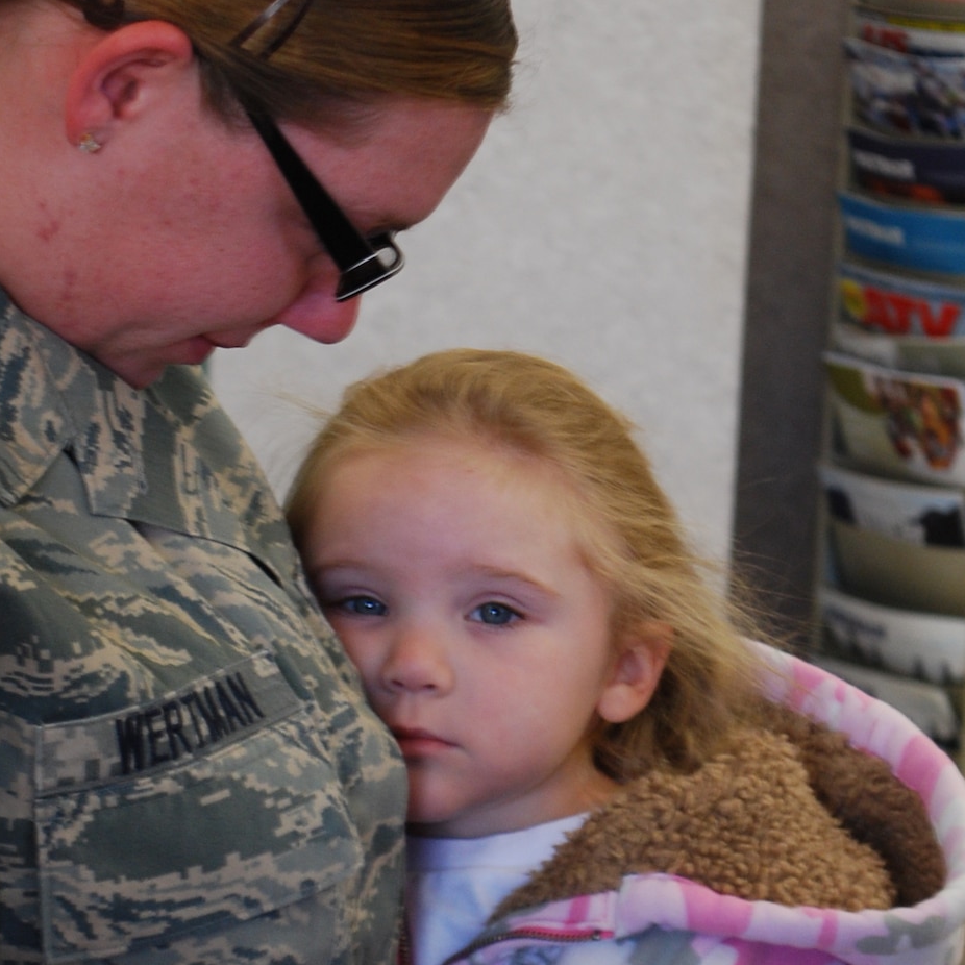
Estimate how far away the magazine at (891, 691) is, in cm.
304.9
